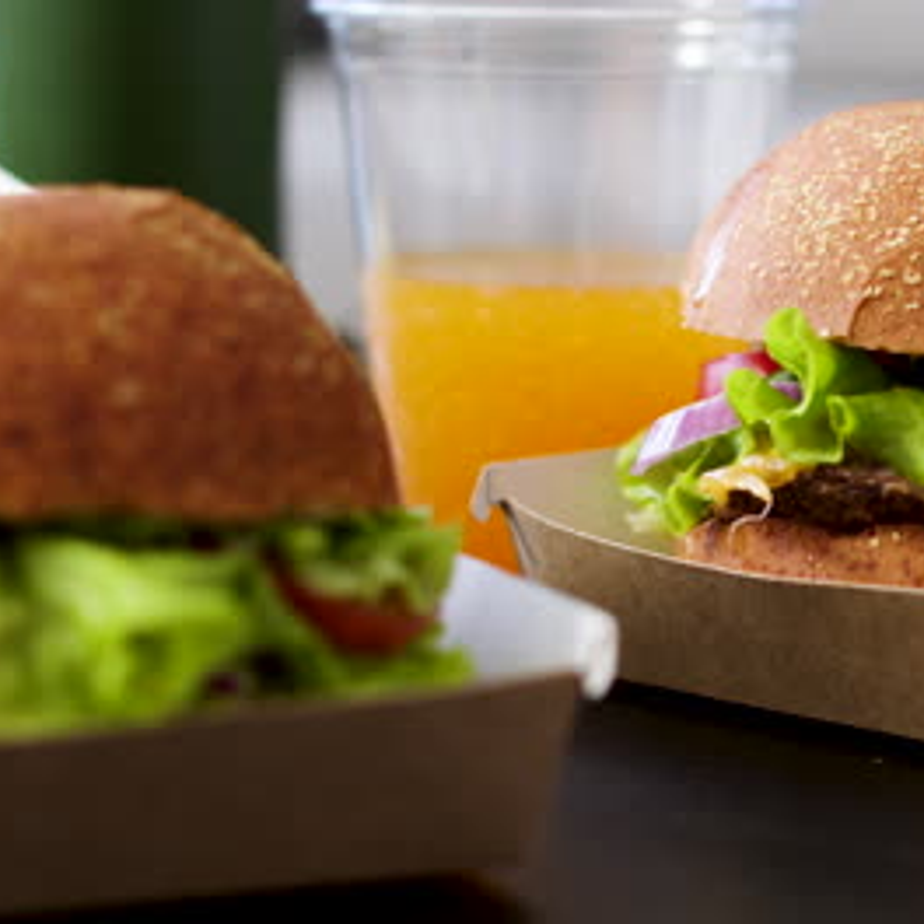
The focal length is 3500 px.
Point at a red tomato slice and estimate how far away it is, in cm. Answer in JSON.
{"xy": [355, 617], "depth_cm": 44.5}
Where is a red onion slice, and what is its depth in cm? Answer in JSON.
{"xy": [694, 428], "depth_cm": 60.2}
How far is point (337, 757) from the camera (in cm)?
42.7
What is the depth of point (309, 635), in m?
0.435
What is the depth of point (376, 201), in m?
0.693
